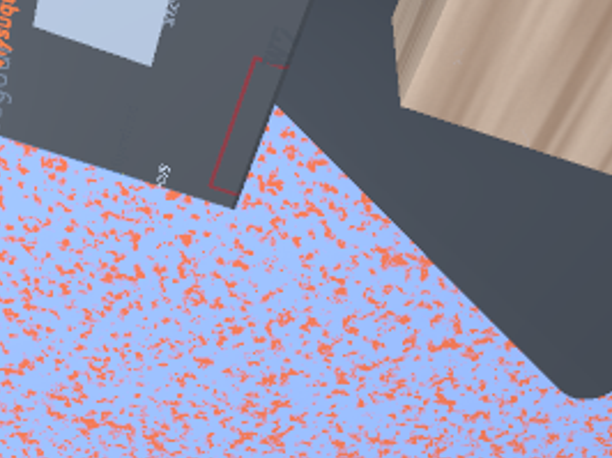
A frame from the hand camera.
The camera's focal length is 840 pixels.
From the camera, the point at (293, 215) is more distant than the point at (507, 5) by 9.3cm.
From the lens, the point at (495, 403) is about 29.8cm away.
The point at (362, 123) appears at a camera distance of 23.2cm.
